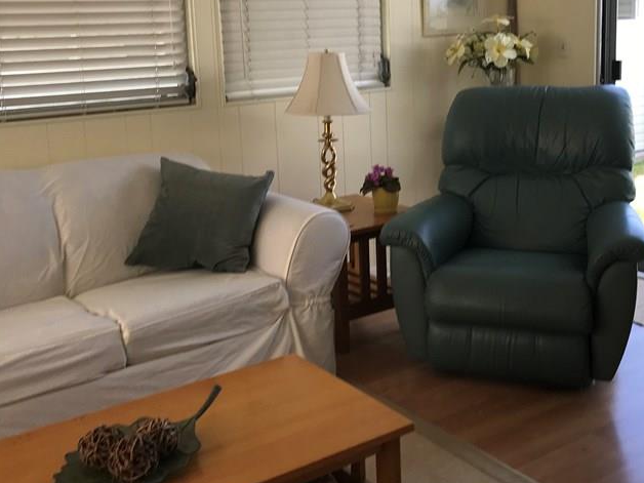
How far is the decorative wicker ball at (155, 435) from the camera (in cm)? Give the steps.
Edge pixels: (136, 435), (179, 435)
True size ≈ 8.9 cm
Size in pixels = 179 - 136 = 43 px
Focal length ≈ 850 px
Distance = focal length × true size / size in pixels = 850 × 8.9 / 43 = 175.9 cm
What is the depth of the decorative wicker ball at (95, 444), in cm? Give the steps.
Edge pixels: (109, 424), (89, 467)
True size ≈ 10.3 cm
Size in pixels = √((109 - 89)² + (467 - 424)²) = 47 px
Distance = focal length × true size / size in pixels = 850 × 10.3 / 47 = 186.3 cm
